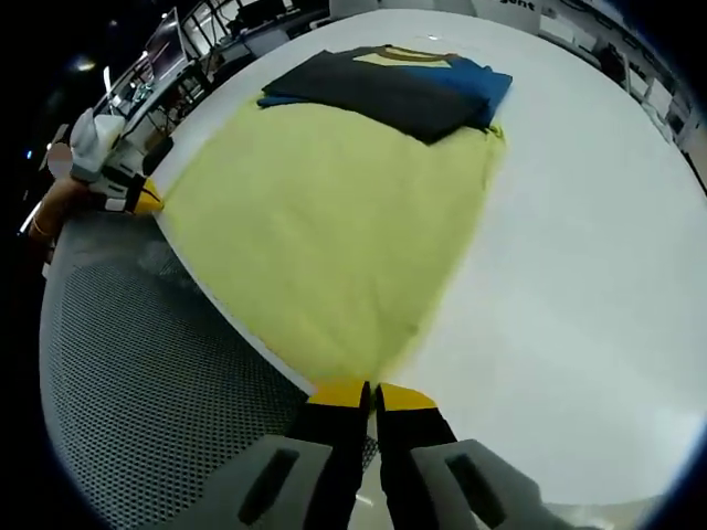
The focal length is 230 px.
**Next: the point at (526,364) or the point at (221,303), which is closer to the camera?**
the point at (526,364)

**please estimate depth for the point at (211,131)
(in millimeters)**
258 millimeters

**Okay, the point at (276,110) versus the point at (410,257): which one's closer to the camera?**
the point at (410,257)

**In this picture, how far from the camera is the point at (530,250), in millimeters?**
126 millimeters

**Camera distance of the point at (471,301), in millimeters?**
124 millimeters

